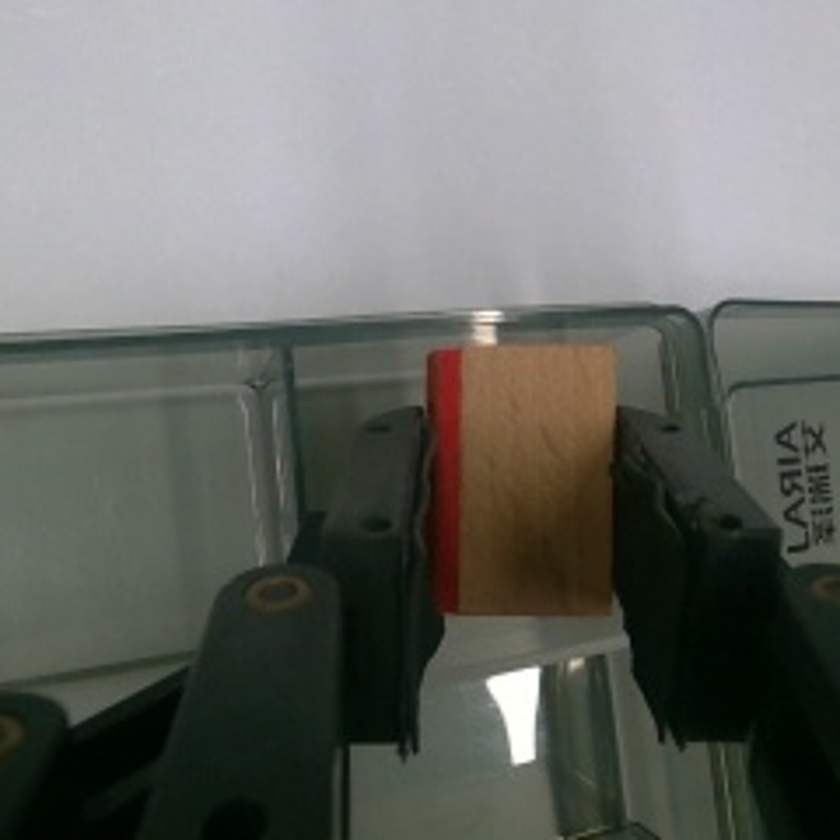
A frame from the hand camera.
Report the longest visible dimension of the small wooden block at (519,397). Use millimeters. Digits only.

29

